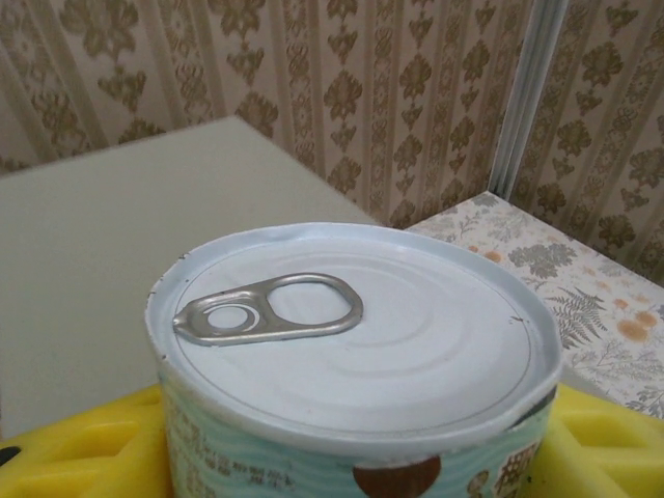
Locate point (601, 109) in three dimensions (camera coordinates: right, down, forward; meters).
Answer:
(0.474, -0.250, 0.713)

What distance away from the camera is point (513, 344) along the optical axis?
0.07 m

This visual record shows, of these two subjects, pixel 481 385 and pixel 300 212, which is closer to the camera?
pixel 481 385

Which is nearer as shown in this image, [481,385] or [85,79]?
[481,385]

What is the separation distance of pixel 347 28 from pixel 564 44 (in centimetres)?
44.8

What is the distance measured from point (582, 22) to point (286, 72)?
1.769 feet

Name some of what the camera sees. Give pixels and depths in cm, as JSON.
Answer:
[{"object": "white pull-tab lid", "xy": [353, 322], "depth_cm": 7.1}]

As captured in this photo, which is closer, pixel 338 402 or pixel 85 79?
pixel 338 402

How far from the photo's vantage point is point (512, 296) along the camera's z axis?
8.2 centimetres

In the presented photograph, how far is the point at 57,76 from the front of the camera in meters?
0.39

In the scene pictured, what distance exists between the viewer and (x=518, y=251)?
76.3 cm

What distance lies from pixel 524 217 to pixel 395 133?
355 mm

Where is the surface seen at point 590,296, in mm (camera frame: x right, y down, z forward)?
(429, 78, 673)

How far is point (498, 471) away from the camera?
0.180 feet

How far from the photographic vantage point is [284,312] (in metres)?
0.07

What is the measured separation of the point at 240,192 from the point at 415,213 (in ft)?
1.97

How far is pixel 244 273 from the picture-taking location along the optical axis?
0.08 metres

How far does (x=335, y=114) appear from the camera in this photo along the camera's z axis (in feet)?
1.97
